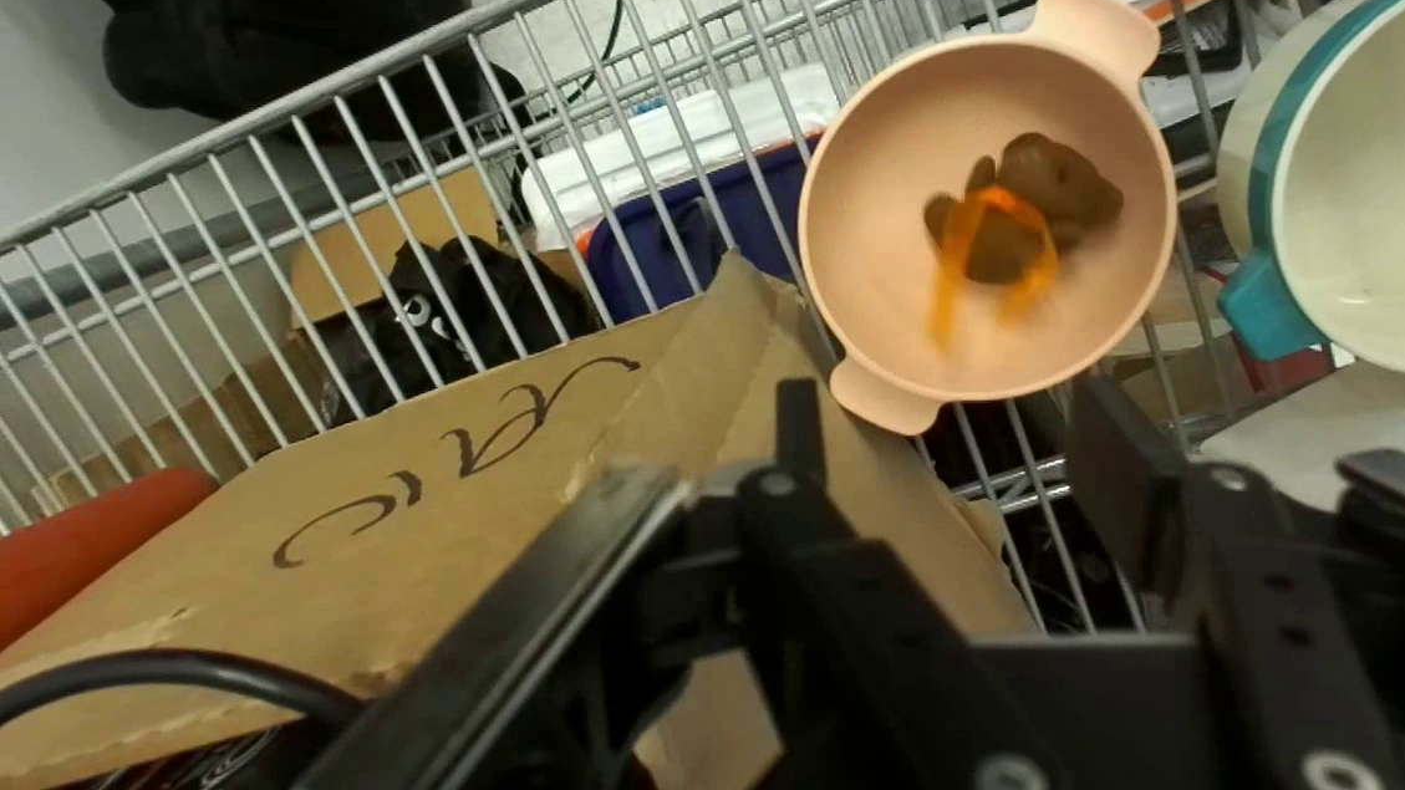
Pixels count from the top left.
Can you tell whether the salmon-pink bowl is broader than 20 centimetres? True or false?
false
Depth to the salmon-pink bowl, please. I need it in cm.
30.8
